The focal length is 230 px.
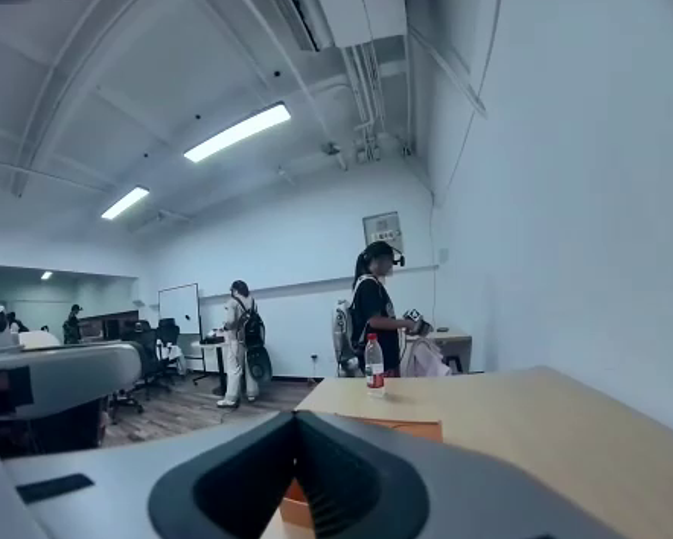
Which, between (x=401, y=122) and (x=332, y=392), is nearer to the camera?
(x=332, y=392)

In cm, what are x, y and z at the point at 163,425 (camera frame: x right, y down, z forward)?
(-176.7, 162.8, 164.3)

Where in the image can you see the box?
(398,430)

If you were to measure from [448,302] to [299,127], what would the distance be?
278.1cm

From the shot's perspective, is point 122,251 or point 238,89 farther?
point 122,251

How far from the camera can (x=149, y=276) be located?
4058 millimetres

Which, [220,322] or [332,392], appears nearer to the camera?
[332,392]

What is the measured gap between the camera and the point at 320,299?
327.2 cm

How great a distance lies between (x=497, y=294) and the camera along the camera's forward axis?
142.9 cm

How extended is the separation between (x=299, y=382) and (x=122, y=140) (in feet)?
14.26

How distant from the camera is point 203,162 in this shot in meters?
2.85

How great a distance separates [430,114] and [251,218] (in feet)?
9.22

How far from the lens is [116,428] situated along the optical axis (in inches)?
52.82

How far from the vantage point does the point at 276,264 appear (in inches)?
133.14

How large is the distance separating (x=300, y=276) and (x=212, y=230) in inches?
75.20

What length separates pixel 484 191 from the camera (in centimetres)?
141.9

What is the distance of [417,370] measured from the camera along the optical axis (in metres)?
1.44

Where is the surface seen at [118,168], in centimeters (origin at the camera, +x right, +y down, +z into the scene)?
(-321.6, -169.2, 245.4)
